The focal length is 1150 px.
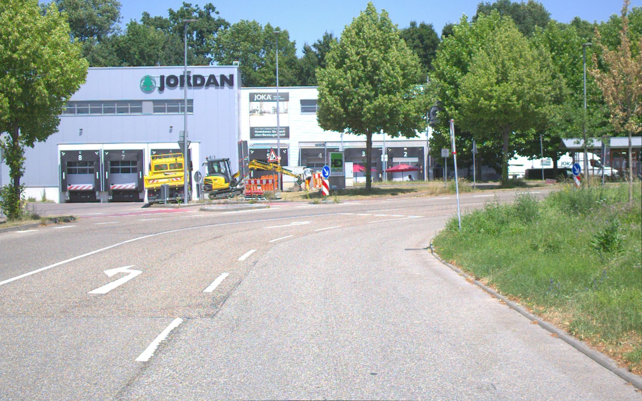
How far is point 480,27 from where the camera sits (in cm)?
7564

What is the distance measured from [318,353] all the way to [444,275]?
8446 millimetres

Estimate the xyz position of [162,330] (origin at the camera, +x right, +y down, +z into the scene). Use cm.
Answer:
(-155, 132, 1138)

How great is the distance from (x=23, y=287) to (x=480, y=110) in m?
50.1

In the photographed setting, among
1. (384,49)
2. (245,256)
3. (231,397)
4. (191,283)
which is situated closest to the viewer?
(231,397)

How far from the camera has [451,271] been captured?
743 inches

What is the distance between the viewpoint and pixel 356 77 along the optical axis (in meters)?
61.5

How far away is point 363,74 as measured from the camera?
202 feet

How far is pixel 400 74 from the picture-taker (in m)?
61.4

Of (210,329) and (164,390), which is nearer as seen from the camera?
(164,390)

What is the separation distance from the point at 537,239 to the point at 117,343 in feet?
41.1

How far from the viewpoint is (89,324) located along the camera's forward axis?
1180 cm

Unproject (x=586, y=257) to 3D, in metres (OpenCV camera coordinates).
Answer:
(4.00, 0.90, 17.10)

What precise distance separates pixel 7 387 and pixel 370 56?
55162 millimetres

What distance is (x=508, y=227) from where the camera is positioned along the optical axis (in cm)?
2288

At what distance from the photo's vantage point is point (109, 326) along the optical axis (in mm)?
11717

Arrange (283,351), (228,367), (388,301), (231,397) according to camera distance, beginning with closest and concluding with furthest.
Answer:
(231,397), (228,367), (283,351), (388,301)

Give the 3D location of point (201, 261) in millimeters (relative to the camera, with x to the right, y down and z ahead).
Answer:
(-2125, 1171, 20742)

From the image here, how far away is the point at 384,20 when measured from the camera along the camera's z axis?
6380cm

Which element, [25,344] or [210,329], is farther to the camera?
[210,329]

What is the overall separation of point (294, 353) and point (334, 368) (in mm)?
840

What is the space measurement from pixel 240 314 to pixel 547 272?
16.1ft
